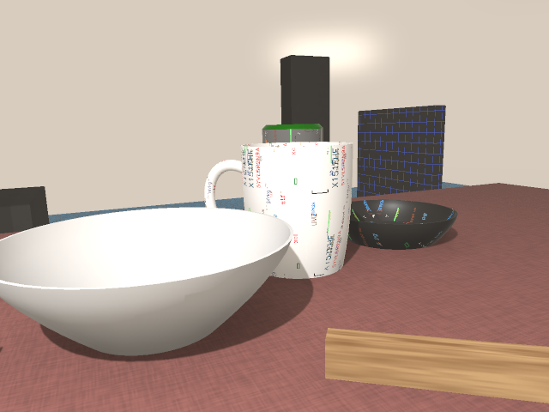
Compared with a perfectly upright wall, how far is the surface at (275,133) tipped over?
1 deg

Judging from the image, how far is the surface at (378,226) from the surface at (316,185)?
10.4 centimetres

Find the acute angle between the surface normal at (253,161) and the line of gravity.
90 deg

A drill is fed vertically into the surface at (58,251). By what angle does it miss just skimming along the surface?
36 deg

